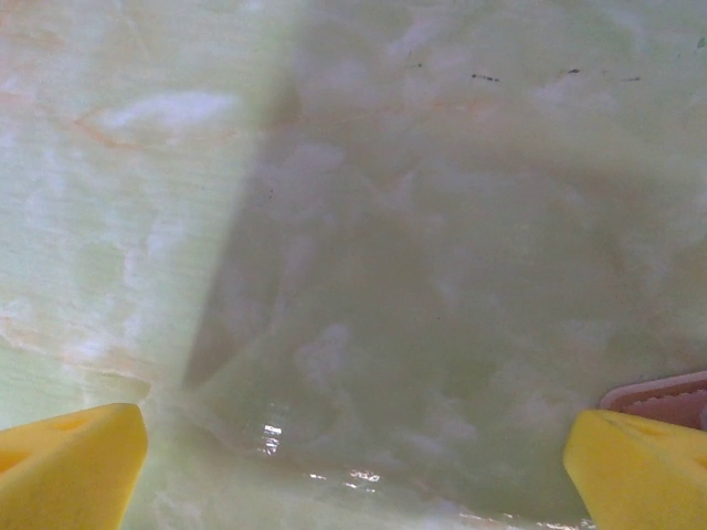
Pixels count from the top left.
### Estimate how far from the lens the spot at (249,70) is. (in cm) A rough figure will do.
Roughly 9 cm

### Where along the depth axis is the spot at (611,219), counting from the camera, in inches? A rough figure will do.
Roughly 3 in

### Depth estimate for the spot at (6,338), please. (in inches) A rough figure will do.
Roughly 4 in

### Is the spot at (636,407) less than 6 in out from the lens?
Yes

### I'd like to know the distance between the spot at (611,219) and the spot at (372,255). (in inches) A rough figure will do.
Roughly 2 in

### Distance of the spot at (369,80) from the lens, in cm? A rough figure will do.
Roughly 9 cm

